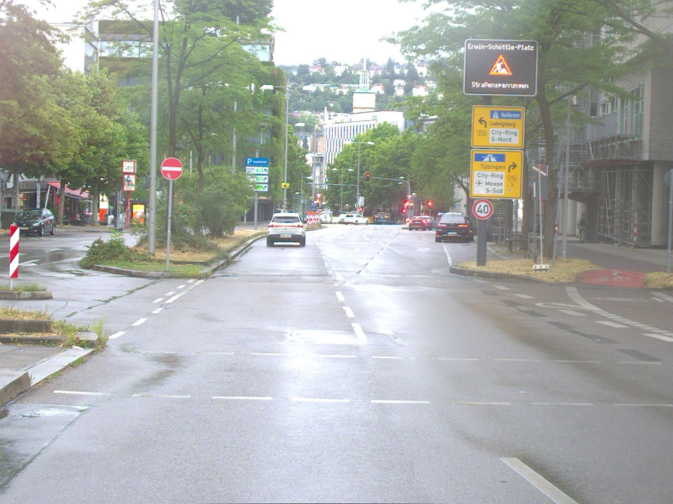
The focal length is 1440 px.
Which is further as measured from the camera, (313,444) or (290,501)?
(313,444)

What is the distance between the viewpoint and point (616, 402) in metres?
13.1

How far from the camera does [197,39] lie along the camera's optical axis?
48.7m

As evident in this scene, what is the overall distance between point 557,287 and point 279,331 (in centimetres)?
1539

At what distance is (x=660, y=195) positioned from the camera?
7366 centimetres

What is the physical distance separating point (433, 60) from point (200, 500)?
3693cm

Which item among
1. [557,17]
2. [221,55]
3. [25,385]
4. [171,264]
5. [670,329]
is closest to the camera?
[25,385]

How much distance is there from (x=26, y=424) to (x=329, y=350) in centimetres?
709

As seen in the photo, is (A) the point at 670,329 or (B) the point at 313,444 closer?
(B) the point at 313,444

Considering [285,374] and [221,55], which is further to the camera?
[221,55]

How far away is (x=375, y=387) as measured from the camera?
13.9 metres

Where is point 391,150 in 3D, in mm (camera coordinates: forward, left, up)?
(42042, -1599, 2958)

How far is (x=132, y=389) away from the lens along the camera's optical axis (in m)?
13.3

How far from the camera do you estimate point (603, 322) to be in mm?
24026

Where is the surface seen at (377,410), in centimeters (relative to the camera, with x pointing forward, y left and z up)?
(1219, -34, -133)

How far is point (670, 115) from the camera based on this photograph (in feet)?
217

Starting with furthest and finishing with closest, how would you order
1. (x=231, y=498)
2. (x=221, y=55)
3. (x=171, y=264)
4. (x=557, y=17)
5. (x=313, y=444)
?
(x=221, y=55) > (x=557, y=17) > (x=171, y=264) > (x=313, y=444) > (x=231, y=498)

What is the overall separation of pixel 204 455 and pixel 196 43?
42.5 m

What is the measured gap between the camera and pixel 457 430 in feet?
36.2

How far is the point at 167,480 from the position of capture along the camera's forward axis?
342 inches

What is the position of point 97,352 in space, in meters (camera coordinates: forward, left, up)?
(16.11, 2.68, -1.12)

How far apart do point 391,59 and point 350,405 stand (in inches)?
1195

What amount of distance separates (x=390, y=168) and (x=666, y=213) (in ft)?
117
